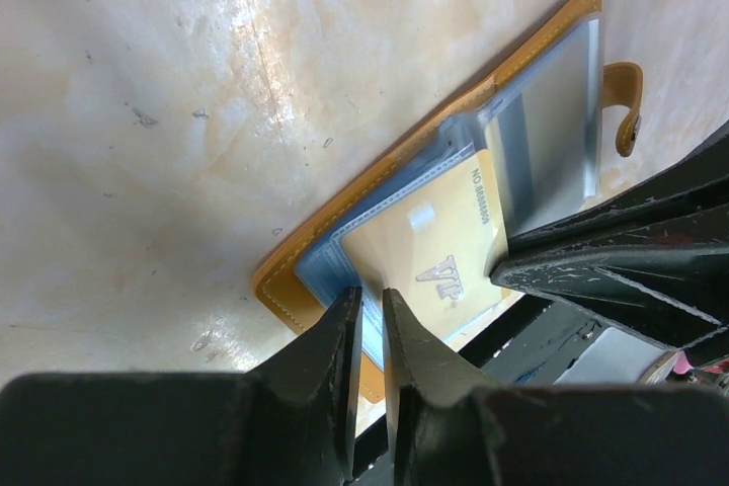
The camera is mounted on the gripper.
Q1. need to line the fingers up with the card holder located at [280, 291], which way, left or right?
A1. Left

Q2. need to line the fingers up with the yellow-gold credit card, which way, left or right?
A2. Right

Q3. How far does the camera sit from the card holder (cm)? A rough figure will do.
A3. ~13 cm

